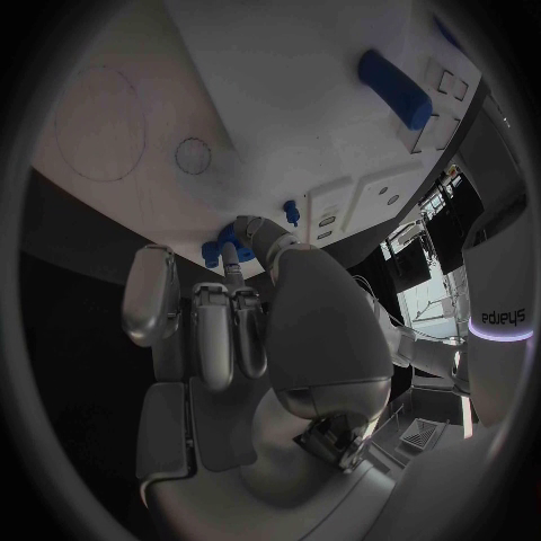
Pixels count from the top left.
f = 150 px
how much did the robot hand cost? Can't tell the hand's price from a photo.
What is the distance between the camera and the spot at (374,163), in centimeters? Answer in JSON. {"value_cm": 11.9}
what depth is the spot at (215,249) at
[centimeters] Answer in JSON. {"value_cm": 16.2}
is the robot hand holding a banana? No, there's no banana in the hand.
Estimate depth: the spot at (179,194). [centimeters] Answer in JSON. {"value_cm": 9.7}
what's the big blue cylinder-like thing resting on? It's resting on the white tabletop.
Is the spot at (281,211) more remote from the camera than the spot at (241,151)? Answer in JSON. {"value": true}
